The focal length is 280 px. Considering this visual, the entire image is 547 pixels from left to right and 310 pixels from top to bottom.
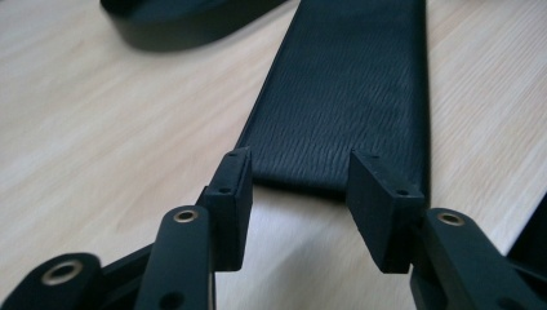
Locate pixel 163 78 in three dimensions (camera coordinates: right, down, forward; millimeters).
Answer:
(-88, -61, 223)

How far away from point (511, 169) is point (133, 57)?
282mm

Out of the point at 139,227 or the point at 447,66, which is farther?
the point at 447,66

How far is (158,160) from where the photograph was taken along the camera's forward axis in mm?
173

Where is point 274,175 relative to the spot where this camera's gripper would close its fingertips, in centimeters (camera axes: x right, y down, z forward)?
(-0.9, 0.2, 2.6)

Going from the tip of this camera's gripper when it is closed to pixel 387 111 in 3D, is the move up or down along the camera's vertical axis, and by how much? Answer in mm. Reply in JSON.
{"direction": "up", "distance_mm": 31}

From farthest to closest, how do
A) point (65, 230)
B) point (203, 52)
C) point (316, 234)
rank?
point (203, 52), point (65, 230), point (316, 234)

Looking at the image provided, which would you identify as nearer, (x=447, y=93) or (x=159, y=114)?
(x=447, y=93)

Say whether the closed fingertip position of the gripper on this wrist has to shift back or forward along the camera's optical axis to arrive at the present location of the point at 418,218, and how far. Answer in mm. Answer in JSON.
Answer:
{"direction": "back", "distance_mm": 42}

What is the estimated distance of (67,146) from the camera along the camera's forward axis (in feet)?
0.631

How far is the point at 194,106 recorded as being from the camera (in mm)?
197

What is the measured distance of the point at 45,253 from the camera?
0.147 m

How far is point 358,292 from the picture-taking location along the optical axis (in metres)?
0.115

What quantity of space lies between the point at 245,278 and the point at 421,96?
0.430ft

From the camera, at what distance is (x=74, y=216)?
0.158 metres

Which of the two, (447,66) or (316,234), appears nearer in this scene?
(316,234)

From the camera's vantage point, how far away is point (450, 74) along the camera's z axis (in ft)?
0.587

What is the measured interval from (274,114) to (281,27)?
120 millimetres

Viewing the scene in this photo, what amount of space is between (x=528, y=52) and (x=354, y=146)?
14.5cm

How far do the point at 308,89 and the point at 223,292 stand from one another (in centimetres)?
11.6

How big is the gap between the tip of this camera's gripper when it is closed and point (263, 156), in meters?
0.035

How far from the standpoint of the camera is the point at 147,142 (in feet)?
0.602

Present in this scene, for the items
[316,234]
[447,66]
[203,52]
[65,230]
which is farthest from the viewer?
[203,52]

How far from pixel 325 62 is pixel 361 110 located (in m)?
0.045

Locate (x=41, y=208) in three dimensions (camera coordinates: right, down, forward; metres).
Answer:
(-0.138, 0.032, 0.165)

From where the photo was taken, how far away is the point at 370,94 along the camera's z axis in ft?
0.511

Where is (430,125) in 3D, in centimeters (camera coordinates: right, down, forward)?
(8.4, -1.6, 15.0)
